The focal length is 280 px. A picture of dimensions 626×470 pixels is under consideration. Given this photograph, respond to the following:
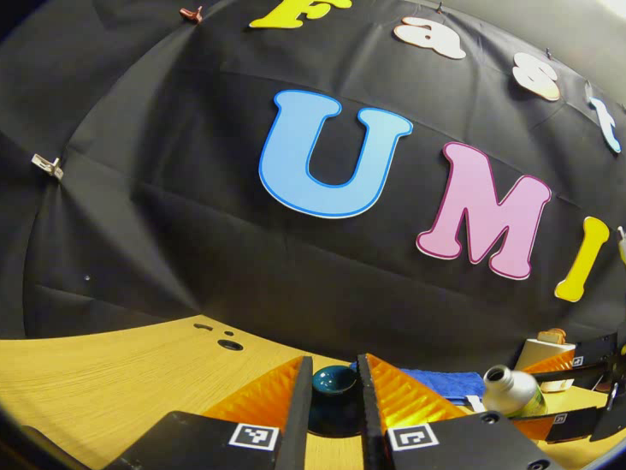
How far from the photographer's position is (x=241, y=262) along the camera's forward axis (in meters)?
0.642

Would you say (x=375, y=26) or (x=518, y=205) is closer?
(x=518, y=205)

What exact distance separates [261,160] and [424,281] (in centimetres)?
50.0

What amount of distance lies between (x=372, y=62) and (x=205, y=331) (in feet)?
3.064

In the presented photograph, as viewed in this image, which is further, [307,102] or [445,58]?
[445,58]

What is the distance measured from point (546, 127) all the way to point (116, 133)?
51.62 inches

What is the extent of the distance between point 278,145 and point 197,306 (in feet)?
1.662

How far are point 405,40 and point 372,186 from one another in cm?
67.2

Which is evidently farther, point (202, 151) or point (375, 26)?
point (375, 26)

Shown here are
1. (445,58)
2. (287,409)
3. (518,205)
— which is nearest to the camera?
(287,409)

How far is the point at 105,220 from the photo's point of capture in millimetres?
522

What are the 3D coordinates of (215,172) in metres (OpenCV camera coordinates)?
(-0.235, -0.166, 0.614)

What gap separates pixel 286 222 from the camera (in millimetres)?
626

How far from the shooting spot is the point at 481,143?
635mm

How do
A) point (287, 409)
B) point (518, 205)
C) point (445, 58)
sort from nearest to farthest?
point (287, 409)
point (518, 205)
point (445, 58)

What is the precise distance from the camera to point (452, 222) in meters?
0.610

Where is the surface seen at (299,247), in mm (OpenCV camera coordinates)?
(-31, 33, 630)

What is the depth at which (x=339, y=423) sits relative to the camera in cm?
9.7

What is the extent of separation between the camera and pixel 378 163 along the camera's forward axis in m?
0.617

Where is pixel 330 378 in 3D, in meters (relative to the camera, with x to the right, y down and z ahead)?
(0.007, 0.082, 0.122)

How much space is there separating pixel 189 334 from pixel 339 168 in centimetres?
53.4

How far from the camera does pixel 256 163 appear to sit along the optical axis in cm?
61.5

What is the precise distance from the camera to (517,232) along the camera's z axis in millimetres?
596
